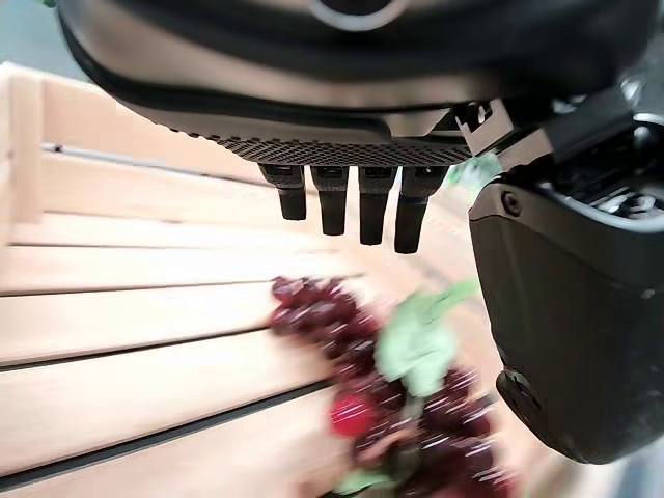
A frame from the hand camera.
**Question:** Does the camera see the surface at (62, 210) from a shorter distance than the surface at (488, 282)?
**Answer:** No

**Question:** Taking depth into account, what's the distance between the surface at (488, 282) and the surface at (232, 126) in millimetres?
**Answer:** 70 millimeters

**Question:** If I'm looking through this camera, how far away is the surface at (181, 432) in millimetres?
**Answer:** 178 millimeters

**Question:** The surface at (322, 394) vs the surface at (601, 323): is the first one nearer the camera?
**Answer:** No

**Question:** If you measured straight from the surface at (601, 323) to the surface at (181, 432) with a ruler, what would you get in millimetres?
**Answer:** 204 millimeters

